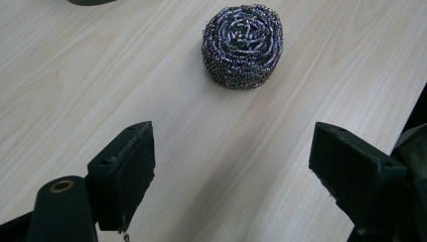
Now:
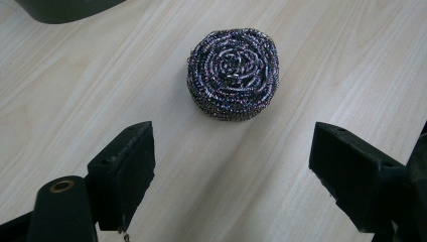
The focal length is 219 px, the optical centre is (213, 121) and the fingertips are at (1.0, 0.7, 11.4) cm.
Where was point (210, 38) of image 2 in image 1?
[224, 12]
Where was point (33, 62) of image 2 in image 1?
[66, 36]
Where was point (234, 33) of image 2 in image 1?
[244, 8]
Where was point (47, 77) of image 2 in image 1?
[78, 49]
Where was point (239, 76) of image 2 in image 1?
[248, 40]
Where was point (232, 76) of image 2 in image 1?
[242, 40]
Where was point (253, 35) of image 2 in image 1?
[261, 10]
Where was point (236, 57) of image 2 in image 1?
[245, 25]
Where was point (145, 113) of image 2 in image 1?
[162, 81]
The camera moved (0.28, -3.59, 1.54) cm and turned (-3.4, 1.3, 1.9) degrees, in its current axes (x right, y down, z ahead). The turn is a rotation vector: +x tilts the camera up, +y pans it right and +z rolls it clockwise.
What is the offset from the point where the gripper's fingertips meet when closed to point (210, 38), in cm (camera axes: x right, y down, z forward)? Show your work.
Match in image 1: (224, 12)
Lens distortion: small
Corrected for the turn = (224, 12) rotated by (3.4, -1.3, -1.9) degrees = (215, -5)
Shift in y = -5 - 38 = -43 px
Pixels from centre = -5 - 121 = -126 px
Depth = (focal length * move down - pixels from centre * move ahead) / shift = (219 * (-3.59) - (-126) * 1.54) / (-43) = (-786.21 - (-194.04)) / (-43) = -592.17 / (-43) = 13.8 cm
Right of the camera = (x - centre x) * depth / focal length = (210 - 213) * 13.8 / 219 = -0.2 cm
Down from the camera = (y - centre y) * depth / focal length = (38 - 121) * 13.8 / 219 = -5.2 cm
From the fingertips = (right, down, depth) - fingertips = (-0.2, -5.2, 13.8) - (1.0, 0.7, 11.4) = (-1.2, -5.9, 2.4) cm
Is that point where the fingertips would close? no
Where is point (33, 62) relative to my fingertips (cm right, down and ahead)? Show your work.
Match in image 1: (66, 36)
Lens distortion: small
Corrected for the turn = (66, 36) rotated by (3.4, -1.3, -1.9) degrees = (52, 24)
Shift in y = 24 - 62 = -38 px
Pixels from centre = 24 - 121 = -97 px
Depth = (focal length * move down - pixels from centre * move ahead) / shift = (219 * (-3.59) - (-97) * 1.54) / (-38) = (-786.21 - (-149.38)) / (-38) = -636.83 / (-38) = 16.8 cm
Right of the camera = (x - centre x) * depth / focal length = (33 - 213) * 16.8 / 219 = -13.8 cm
Down from the camera = (y - centre y) * depth / focal length = (62 - 121) * 16.8 / 219 = -4.5 cm
From the fingertips = (right, down, depth) - fingertips = (-13.8, -4.5, 16.8) - (1.0, 0.7, 11.4) = (-14.8, -5.2, 5.4) cm
Is that point where the fingertips would close? no
